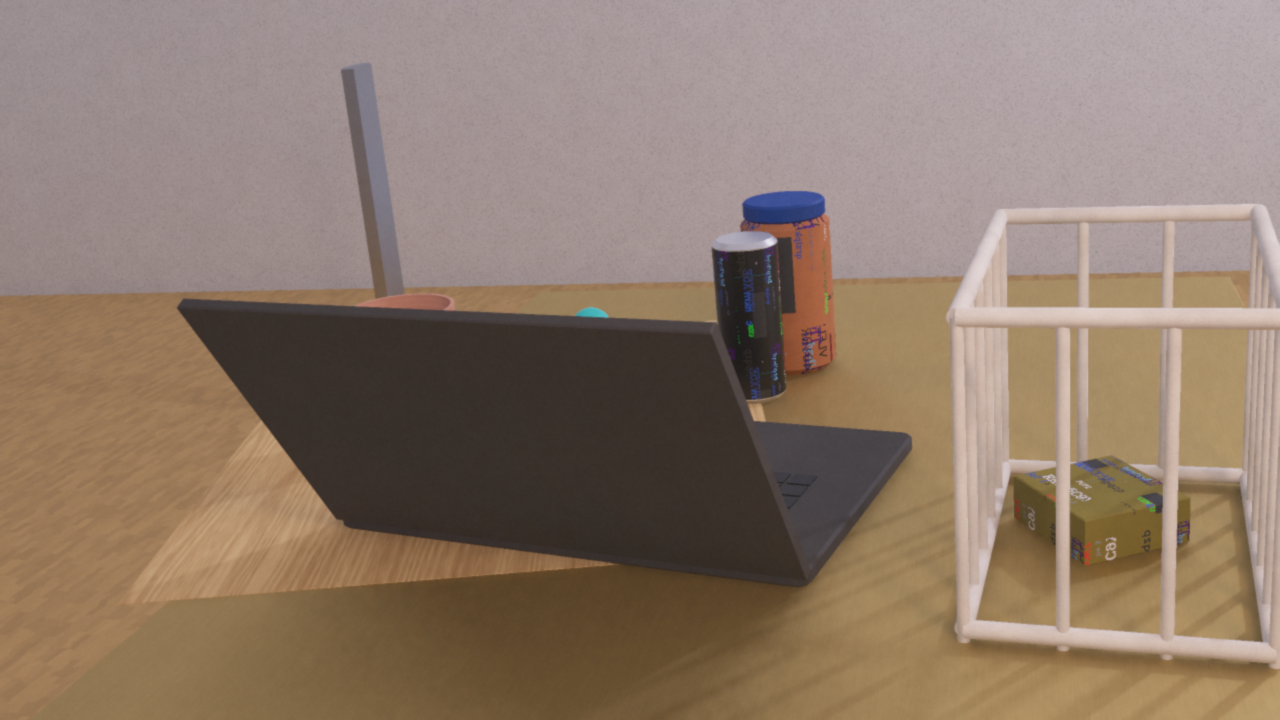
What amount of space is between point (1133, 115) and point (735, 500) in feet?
11.356

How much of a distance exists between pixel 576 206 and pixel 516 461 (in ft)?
11.895

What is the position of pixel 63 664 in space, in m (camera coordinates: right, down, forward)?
(-0.956, 0.505, 2.319)

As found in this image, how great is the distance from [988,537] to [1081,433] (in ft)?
0.433

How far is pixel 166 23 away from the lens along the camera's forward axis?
15.068ft

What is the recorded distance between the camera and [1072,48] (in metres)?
3.877

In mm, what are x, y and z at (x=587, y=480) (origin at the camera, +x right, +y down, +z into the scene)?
(-31, 70, 818)

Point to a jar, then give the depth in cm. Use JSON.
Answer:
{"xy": [800, 273], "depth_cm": 117.3}

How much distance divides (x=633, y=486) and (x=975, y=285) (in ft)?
0.731

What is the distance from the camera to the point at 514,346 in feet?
2.424

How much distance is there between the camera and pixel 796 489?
0.933 m

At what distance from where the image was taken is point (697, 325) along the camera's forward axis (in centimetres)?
68.0

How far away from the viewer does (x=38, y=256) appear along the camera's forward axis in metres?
5.016

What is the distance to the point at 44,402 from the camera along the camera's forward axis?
12.369 feet

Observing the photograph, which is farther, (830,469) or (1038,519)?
(830,469)

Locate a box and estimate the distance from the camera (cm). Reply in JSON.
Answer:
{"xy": [1100, 509], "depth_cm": 82.3}

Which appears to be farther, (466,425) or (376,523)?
(376,523)

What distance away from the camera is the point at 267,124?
4609 millimetres

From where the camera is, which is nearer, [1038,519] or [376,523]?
[1038,519]
